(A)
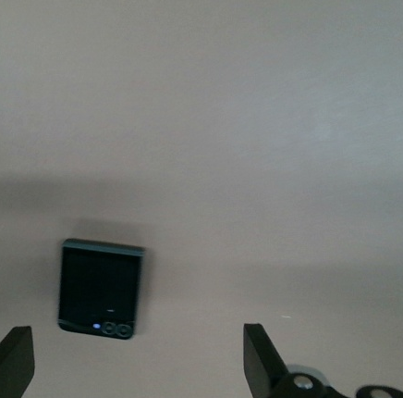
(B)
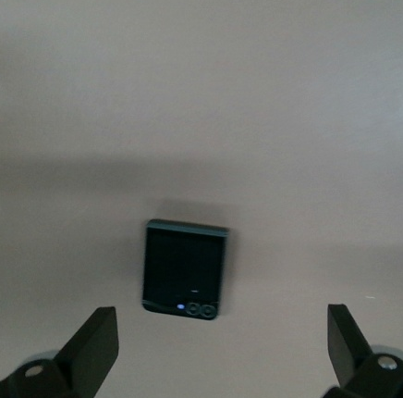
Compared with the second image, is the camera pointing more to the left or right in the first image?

right

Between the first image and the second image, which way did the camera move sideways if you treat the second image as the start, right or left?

right

